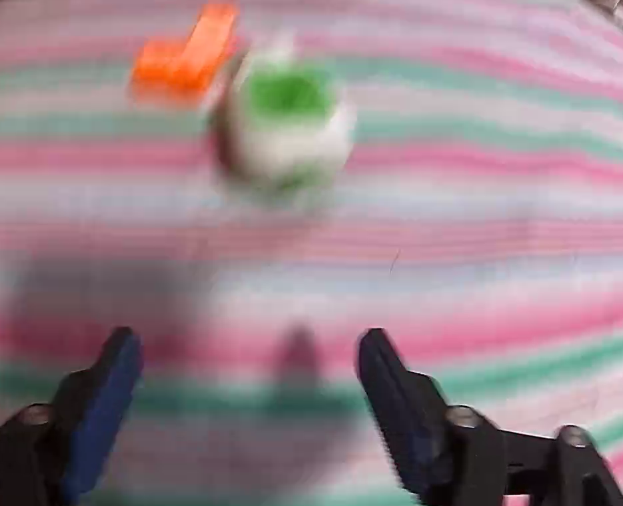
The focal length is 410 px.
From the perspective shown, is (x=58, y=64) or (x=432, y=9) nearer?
(x=58, y=64)

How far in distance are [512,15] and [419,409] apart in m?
0.34

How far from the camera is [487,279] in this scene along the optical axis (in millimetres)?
184

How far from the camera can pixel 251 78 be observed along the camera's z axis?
162mm

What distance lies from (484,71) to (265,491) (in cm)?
27.0

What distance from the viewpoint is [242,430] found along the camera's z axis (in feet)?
0.47

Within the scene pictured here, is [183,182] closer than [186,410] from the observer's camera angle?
No

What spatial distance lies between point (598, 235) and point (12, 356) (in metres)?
0.31

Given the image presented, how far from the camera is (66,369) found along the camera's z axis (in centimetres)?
13.9

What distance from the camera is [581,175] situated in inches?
8.70

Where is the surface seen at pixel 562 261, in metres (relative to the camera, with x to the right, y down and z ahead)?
(0.139, 0.007, 0.195)

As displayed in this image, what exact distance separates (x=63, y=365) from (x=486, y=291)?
188 millimetres

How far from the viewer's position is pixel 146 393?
0.14 m

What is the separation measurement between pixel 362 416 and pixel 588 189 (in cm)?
19.8

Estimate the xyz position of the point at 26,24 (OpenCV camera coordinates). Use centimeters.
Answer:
(-20.3, -16.7, 21.0)

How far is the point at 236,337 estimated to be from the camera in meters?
0.16

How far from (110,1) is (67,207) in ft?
0.56

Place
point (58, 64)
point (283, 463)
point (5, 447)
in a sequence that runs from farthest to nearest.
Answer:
point (58, 64), point (283, 463), point (5, 447)

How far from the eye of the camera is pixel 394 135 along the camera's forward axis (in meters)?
0.21

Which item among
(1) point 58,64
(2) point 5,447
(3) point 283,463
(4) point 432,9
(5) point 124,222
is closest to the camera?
(2) point 5,447

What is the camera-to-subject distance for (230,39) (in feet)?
0.72

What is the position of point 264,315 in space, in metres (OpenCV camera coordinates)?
(-0.019, 0.025, 0.163)

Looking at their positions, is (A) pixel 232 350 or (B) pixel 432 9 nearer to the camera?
(A) pixel 232 350
